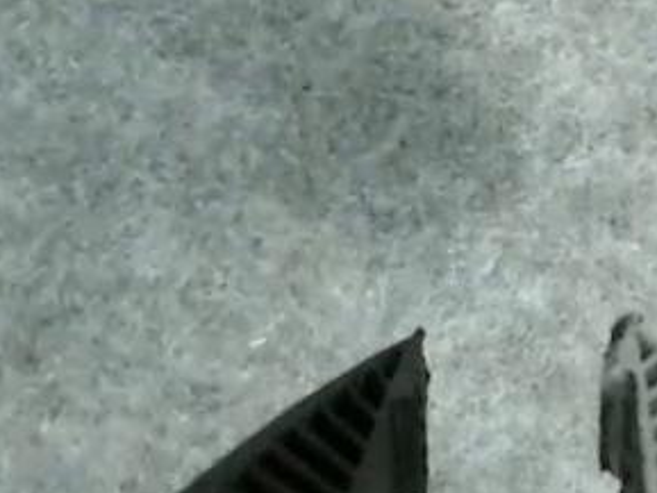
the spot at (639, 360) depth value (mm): 114
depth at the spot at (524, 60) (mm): 165
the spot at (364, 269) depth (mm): 172
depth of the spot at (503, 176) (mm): 166
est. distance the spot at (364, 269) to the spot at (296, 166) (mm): 21
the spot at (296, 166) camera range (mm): 175
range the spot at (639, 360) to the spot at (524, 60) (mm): 67
